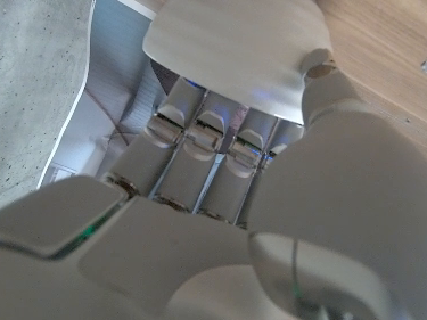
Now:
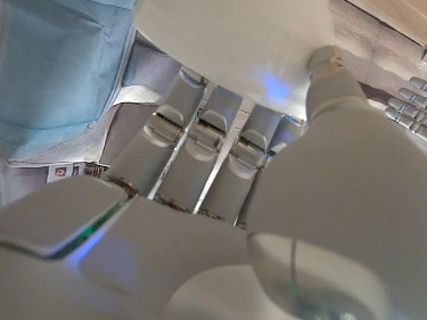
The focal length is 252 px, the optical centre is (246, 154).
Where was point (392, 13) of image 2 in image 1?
out of view
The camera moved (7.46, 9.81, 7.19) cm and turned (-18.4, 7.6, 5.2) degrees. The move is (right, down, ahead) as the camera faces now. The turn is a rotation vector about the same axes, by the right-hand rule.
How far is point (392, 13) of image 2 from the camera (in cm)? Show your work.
Same point in image 1: out of view, so can't triangulate
Estimated depth ≈ 65.4 cm
